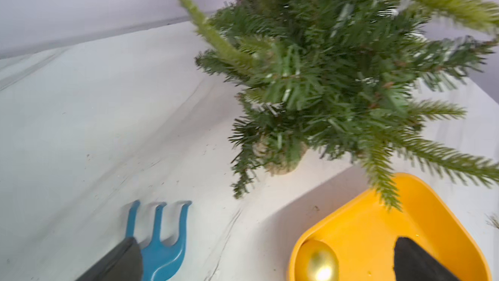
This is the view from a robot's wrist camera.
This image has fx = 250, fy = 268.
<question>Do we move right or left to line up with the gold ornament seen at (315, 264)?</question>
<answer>Right for the gold ornament seen at (315, 264).</answer>
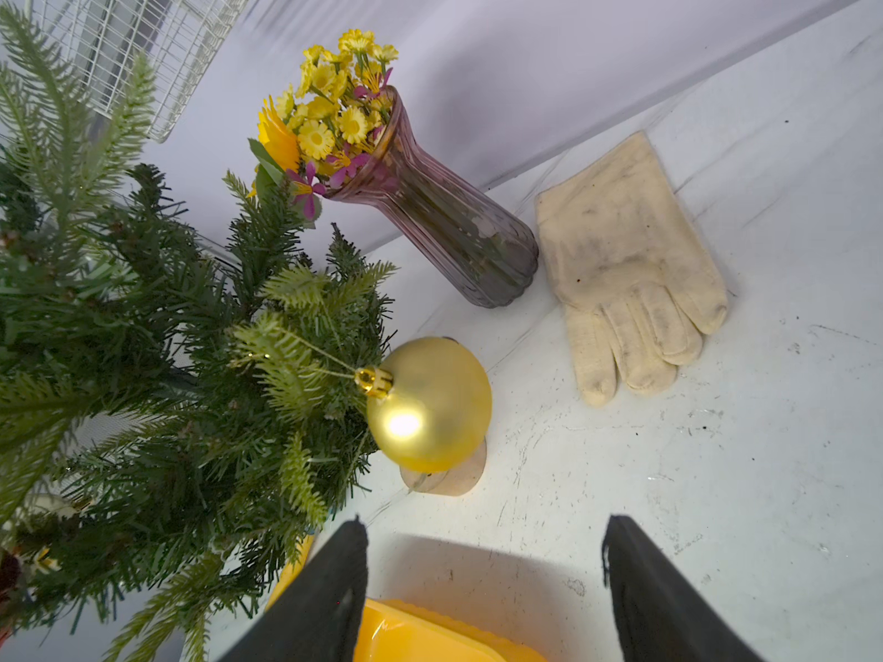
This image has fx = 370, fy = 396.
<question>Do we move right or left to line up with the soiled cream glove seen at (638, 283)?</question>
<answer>Right for the soiled cream glove seen at (638, 283).</answer>
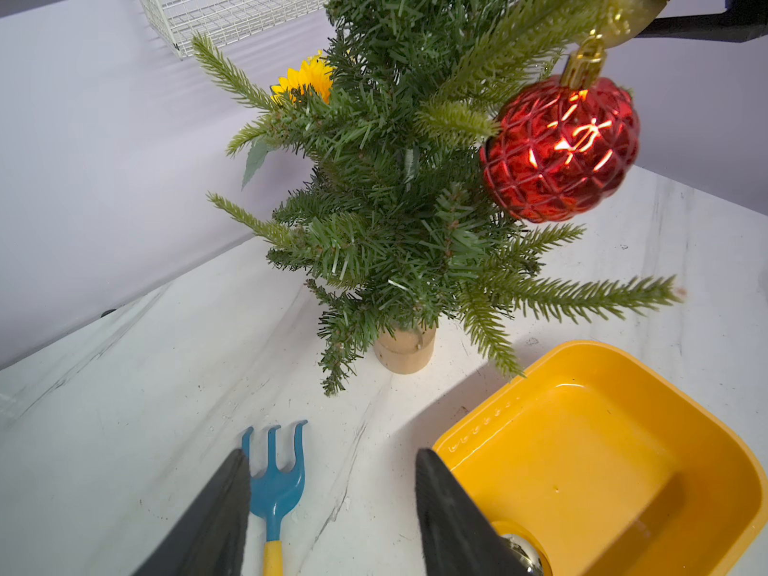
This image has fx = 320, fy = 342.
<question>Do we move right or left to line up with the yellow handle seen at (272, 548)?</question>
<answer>Left for the yellow handle seen at (272, 548).</answer>
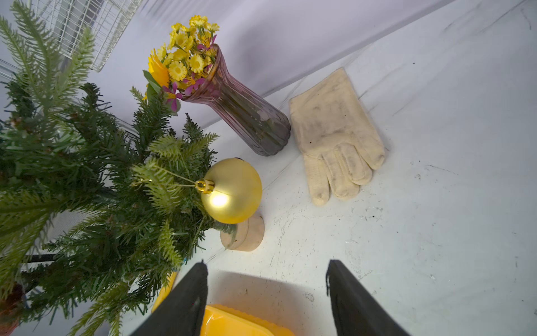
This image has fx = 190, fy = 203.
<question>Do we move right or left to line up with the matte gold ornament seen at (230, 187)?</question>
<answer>Left for the matte gold ornament seen at (230, 187).</answer>
